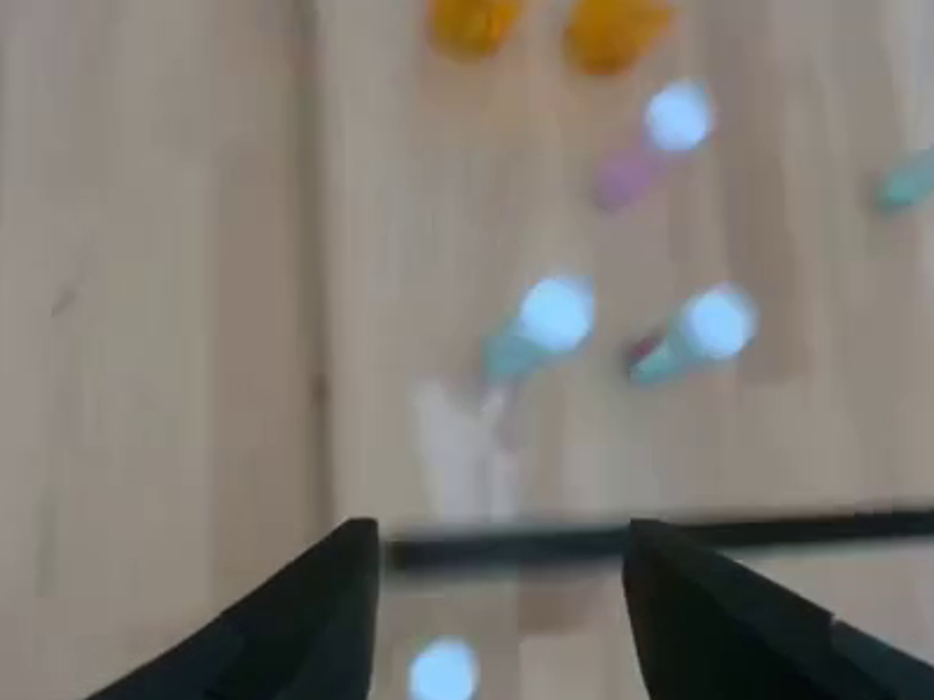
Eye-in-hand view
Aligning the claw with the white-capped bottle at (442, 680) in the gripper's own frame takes 10 mm left and 140 mm down.
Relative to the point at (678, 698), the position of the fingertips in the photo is higher.
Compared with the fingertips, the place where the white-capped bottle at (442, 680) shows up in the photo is lower.
